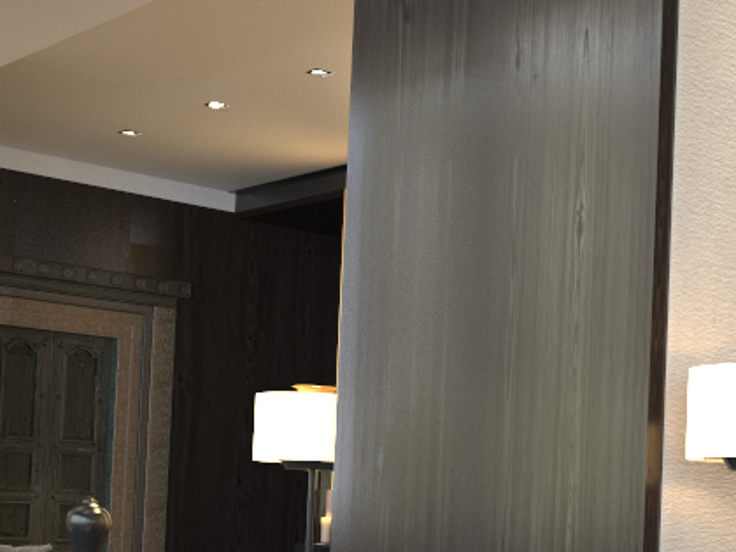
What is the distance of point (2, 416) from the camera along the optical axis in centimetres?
1560

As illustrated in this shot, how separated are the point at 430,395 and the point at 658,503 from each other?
2.78 ft

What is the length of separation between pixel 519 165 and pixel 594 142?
10.9 inches

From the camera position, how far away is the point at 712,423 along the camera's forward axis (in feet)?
11.1

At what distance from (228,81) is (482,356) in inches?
356

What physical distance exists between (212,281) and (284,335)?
1.06 metres

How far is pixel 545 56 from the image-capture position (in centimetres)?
411

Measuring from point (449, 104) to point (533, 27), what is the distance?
365 millimetres

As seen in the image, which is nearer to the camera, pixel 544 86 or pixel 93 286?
pixel 544 86

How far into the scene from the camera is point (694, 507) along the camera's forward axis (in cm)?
376

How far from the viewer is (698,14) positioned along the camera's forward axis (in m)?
3.92

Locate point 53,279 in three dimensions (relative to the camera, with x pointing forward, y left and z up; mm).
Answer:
(15812, 3079, -61)

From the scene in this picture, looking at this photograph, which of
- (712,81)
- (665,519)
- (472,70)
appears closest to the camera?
(665,519)

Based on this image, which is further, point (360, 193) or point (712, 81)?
point (360, 193)

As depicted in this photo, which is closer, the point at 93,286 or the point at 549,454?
the point at 549,454

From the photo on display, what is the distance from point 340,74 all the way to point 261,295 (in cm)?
527

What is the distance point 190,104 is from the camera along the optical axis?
13697 mm

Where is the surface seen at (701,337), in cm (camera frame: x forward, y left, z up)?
(383, -83, -15)

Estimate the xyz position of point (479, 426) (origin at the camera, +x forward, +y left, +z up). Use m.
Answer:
(4.13, -0.30, -0.40)

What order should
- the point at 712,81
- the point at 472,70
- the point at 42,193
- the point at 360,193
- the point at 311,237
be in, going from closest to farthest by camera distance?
the point at 712,81 → the point at 472,70 → the point at 360,193 → the point at 42,193 → the point at 311,237

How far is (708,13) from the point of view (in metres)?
3.94

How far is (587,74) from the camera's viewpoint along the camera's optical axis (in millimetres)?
3976

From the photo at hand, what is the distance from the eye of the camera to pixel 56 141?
50.4 feet
